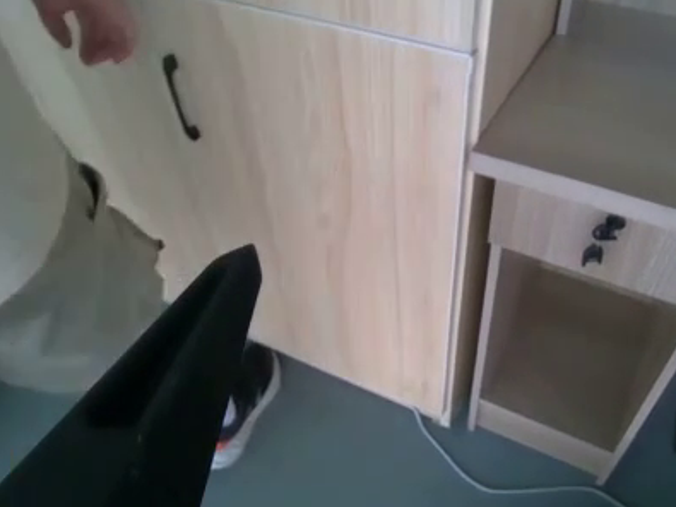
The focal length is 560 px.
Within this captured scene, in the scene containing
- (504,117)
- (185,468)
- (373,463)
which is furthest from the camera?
(373,463)

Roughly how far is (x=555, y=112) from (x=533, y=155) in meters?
0.088

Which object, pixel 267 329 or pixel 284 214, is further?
pixel 267 329

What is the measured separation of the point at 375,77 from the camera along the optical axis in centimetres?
58.9

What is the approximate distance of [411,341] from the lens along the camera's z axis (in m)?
0.869

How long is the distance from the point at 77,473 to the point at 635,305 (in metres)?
1.131

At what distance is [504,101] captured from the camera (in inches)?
25.03

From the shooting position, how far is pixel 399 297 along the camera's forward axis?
0.808 meters

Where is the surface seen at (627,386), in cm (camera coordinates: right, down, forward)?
(51.5, 23.7, 91.4)

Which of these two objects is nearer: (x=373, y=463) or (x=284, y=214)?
(x=284, y=214)

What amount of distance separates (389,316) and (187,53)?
0.445m

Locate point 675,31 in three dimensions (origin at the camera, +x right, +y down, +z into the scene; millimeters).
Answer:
(463, -306, 719)

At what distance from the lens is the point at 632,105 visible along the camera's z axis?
616mm

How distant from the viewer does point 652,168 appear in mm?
541

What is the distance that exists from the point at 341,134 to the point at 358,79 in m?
0.079

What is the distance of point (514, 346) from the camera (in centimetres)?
100.4

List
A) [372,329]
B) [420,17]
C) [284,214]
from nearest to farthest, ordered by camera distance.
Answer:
[420,17] → [284,214] → [372,329]

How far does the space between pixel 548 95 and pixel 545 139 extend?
8.9 cm

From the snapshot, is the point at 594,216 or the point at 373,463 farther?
the point at 373,463

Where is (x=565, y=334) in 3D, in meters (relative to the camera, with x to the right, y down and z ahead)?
(0.436, 0.157, 1.005)

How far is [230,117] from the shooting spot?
2.438ft

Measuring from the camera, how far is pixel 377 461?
101.6 cm

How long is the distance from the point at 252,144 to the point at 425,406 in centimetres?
54.6
